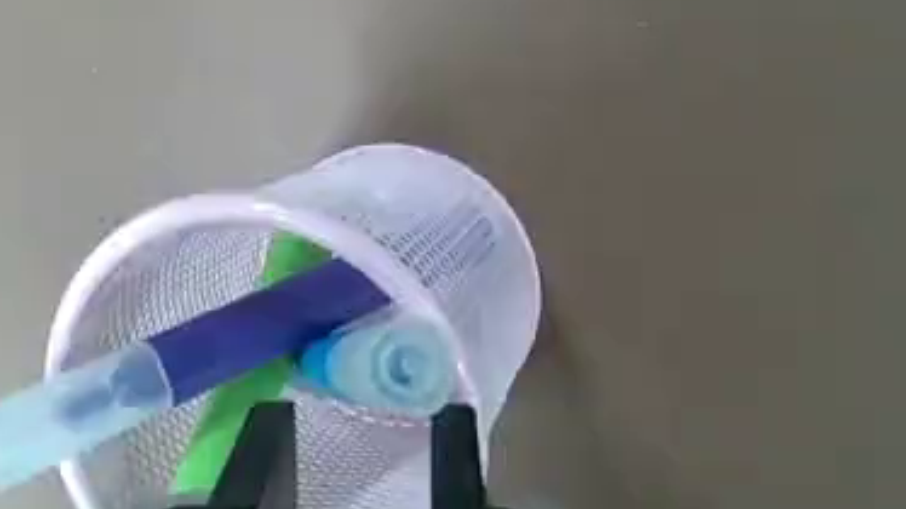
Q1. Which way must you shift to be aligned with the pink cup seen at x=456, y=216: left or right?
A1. right

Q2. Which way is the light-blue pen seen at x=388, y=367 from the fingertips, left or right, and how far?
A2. right 0.3 cm

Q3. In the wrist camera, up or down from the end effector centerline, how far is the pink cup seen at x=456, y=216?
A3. up 2.6 cm

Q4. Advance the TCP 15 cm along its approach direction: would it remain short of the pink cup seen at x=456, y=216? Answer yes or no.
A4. no

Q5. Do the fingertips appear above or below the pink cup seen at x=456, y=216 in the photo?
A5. below

